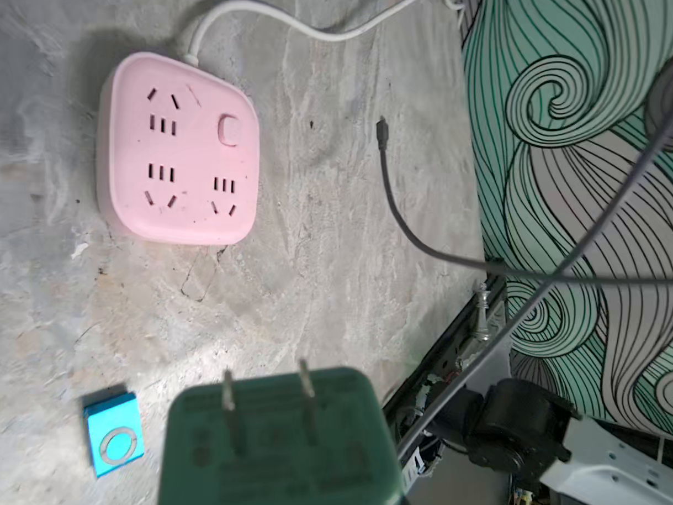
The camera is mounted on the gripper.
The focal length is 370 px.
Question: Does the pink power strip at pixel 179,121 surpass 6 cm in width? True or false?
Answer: True

